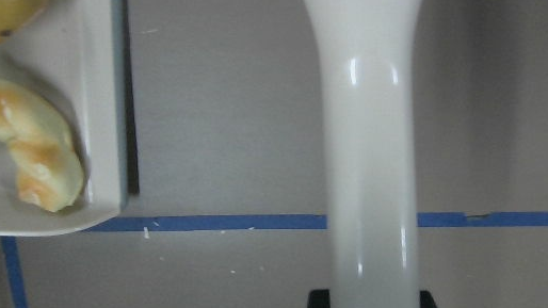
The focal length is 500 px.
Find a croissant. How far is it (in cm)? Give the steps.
Location: (35, 133)
Edge pixels: (4, 79), (65, 206)
Size in pixels = √((65 - 4)² + (206 - 79)²) = 141 px
Physical size ≈ 7.9 cm
Depth = focal length × physical size / size in pixels = 500 × 7.9 / 141 = 28.0 cm
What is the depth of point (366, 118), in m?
0.121
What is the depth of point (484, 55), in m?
0.284
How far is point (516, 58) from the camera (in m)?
0.284
